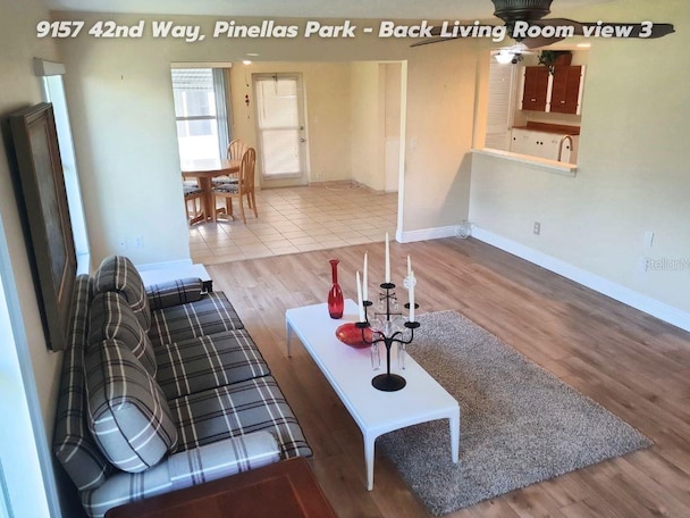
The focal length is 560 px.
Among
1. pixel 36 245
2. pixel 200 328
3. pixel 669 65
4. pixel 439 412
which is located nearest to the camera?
pixel 36 245

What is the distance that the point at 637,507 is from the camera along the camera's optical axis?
2.35m

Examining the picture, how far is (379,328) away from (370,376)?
9.3 inches

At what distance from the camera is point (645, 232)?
14.0 feet

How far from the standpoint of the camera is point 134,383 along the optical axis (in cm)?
187

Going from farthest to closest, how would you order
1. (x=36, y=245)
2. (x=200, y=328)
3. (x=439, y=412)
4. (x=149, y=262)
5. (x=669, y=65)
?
(x=149, y=262) → (x=669, y=65) → (x=200, y=328) → (x=439, y=412) → (x=36, y=245)

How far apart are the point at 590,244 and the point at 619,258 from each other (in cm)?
32

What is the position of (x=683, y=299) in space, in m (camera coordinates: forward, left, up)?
(4.00, -2.42, -0.29)

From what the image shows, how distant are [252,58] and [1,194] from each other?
3816 mm

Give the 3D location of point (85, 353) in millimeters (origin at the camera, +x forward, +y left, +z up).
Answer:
(2258, 1051, -384)

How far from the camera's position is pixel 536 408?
3.02 meters

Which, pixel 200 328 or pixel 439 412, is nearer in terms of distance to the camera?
pixel 439 412

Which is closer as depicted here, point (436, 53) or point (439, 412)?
point (439, 412)

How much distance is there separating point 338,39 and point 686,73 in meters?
2.91

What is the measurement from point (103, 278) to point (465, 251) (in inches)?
153

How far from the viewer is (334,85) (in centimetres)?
920

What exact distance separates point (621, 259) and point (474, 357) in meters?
1.78

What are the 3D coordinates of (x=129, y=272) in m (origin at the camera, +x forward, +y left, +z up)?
(3.13, 1.21, -0.07)

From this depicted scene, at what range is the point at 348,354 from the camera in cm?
288

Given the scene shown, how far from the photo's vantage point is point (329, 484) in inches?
99.2

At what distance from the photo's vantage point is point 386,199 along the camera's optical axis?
8.51 m

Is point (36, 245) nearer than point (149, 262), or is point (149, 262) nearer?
point (36, 245)

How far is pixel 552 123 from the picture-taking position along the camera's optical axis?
8.16 metres
